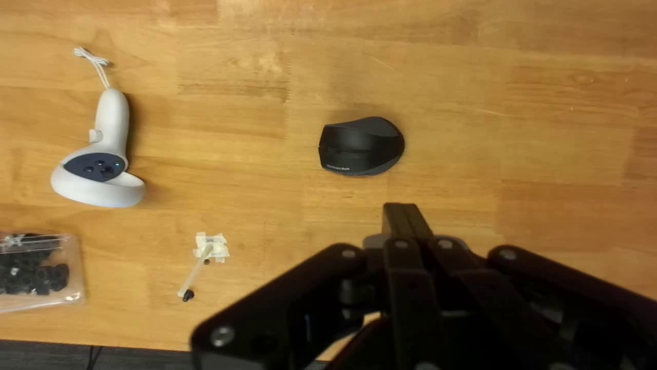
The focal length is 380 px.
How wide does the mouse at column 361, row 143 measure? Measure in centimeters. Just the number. 6.7
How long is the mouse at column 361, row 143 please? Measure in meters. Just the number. 0.104
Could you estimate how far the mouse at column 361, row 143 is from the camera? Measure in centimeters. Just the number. 43.5
